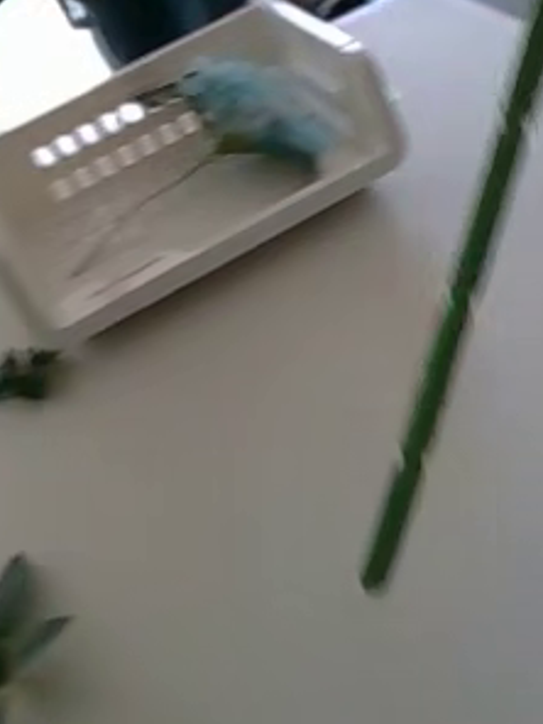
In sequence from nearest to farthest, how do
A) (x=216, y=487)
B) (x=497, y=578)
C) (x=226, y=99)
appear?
(x=497, y=578) < (x=216, y=487) < (x=226, y=99)

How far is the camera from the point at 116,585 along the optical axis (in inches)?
25.01

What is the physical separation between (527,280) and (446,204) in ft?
0.425

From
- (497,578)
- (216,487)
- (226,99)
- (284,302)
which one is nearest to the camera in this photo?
(497,578)

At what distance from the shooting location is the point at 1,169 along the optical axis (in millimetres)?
954

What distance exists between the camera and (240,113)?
3.004 ft

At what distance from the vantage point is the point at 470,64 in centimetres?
97.4

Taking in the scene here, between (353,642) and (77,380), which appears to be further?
(77,380)

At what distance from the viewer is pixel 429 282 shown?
0.747 meters

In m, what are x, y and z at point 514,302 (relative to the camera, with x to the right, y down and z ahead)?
(0.178, -0.045, 0.700)

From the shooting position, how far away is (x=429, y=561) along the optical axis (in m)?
0.569

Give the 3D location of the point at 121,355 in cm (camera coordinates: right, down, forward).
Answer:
(-12.5, -0.7, 80.8)

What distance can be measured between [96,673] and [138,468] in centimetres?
15.6

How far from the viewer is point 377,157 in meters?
0.827

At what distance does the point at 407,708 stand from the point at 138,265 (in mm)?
496

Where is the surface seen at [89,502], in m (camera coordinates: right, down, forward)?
(-0.129, 0.098, 0.697)

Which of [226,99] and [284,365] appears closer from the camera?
[284,365]

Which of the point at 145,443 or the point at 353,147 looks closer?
the point at 145,443

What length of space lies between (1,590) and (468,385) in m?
0.339

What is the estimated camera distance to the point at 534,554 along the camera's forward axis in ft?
1.804

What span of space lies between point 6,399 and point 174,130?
14.11 inches

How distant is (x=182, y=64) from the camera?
0.978 m

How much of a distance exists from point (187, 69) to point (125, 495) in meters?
0.492
